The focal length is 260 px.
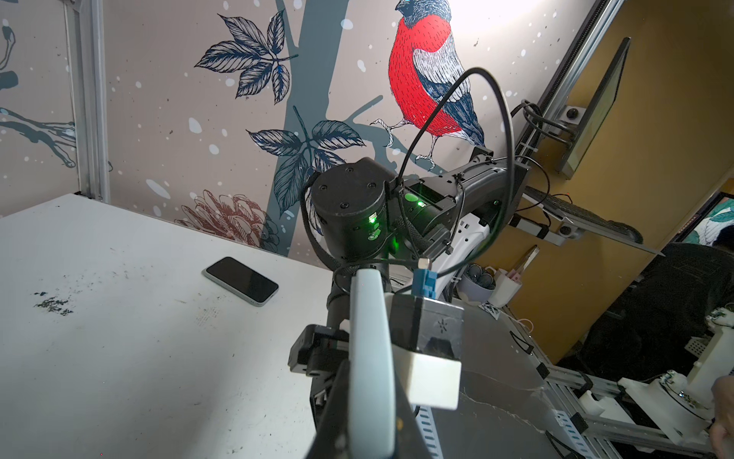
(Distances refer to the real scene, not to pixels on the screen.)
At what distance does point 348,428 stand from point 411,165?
0.660 metres

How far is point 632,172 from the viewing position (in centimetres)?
77.1

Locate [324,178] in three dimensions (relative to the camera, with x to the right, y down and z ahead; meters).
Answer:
(-0.034, -0.034, 0.211)

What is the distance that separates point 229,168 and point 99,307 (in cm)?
36.6

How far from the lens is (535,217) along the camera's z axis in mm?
758

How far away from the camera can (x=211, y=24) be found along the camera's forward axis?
537 millimetres

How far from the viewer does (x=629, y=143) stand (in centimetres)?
73.6

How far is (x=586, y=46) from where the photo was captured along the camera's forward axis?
57.6cm

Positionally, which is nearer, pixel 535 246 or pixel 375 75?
pixel 375 75

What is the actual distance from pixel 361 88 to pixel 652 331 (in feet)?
5.631

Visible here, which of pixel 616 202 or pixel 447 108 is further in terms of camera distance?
pixel 616 202

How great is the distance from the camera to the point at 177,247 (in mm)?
592

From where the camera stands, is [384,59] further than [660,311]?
No

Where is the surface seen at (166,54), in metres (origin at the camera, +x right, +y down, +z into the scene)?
(-0.432, -0.342, 0.558)

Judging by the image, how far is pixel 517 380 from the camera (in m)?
0.637

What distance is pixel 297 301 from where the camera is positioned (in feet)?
1.939

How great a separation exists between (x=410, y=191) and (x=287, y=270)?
1.545ft

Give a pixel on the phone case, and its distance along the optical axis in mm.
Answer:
(371,358), 65 mm
